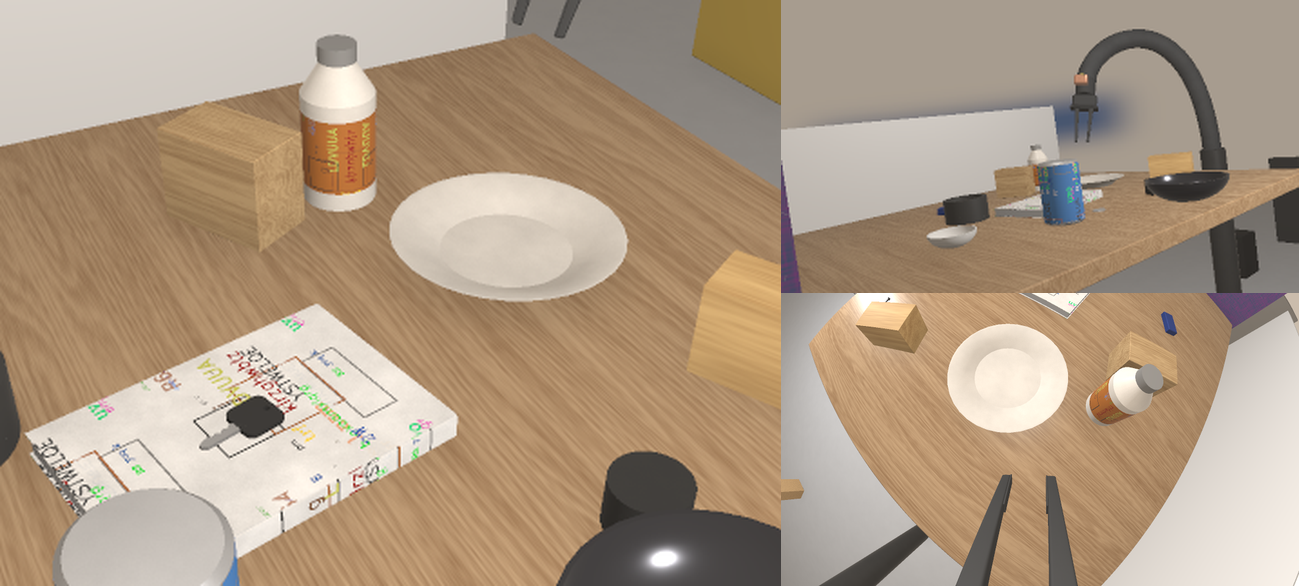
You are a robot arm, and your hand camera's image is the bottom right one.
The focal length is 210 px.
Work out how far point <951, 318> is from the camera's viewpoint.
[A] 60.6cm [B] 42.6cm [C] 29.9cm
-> [C]
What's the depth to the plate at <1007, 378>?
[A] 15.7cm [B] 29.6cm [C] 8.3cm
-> [B]
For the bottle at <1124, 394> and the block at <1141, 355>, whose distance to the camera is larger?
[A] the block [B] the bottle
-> [A]
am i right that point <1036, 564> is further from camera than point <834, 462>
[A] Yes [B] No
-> [B]
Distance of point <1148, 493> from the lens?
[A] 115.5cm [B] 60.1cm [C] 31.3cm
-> [C]
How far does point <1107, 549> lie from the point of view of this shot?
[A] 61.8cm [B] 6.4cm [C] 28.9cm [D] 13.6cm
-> [C]
